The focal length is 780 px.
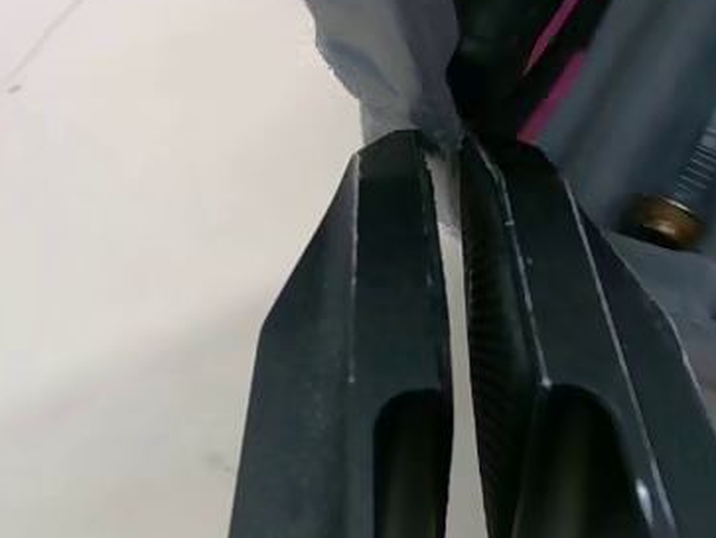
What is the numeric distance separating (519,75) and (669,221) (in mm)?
57

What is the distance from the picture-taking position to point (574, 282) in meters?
0.06

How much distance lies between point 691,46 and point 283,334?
0.11 meters

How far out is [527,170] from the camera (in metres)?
0.07

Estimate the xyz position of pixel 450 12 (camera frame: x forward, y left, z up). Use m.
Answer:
(0.078, -0.009, 0.026)

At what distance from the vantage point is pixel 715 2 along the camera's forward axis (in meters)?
0.14

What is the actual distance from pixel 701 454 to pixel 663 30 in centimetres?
9.6

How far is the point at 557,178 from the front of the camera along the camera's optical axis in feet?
0.25

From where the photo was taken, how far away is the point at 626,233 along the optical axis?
130 millimetres

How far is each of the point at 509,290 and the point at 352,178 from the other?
0.074ft

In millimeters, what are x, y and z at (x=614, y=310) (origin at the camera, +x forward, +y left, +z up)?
(64, -21, -3)

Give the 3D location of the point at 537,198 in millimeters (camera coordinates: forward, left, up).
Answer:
(71, -17, 7)

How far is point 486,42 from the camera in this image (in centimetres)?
8.0

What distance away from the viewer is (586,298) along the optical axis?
0.06m

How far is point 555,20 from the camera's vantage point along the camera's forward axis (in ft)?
0.29

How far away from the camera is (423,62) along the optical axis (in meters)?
0.08
